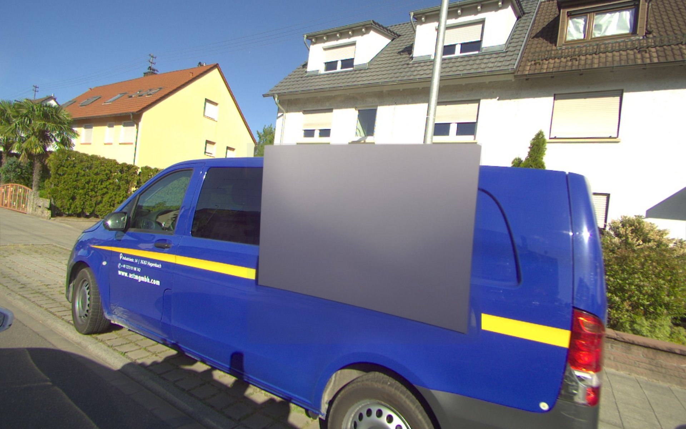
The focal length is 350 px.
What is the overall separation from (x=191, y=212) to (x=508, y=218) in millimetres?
2357

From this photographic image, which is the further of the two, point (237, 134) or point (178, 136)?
point (237, 134)

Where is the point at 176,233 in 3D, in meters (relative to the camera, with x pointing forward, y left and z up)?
(2.93, 1.40, -0.07)

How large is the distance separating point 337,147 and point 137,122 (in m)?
14.9

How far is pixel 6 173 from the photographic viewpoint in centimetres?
1943

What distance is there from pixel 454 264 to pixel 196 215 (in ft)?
6.90

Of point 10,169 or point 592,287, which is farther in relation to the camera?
point 10,169

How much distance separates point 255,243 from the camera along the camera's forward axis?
2416 mm

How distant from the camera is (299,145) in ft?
48.4

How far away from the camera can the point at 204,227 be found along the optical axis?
2.75 meters

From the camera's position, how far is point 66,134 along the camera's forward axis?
18.8 meters

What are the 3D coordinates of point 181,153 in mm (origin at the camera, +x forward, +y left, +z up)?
(23301, 10788, 4487)

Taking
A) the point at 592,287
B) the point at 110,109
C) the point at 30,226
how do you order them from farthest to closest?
1. the point at 110,109
2. the point at 30,226
3. the point at 592,287

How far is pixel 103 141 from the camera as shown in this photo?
2374 cm

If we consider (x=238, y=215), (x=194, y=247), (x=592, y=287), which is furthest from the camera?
(x=194, y=247)

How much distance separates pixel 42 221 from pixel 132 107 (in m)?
11.7

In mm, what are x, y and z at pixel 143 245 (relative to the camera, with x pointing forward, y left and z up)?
(3102, 1773, -176)

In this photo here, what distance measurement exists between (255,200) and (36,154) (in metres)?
21.2

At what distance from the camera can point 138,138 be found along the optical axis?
21105mm

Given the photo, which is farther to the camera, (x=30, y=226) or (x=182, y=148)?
(x=182, y=148)

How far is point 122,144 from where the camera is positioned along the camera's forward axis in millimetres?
22335

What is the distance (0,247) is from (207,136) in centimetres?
1840

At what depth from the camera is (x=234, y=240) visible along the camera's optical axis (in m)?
2.52
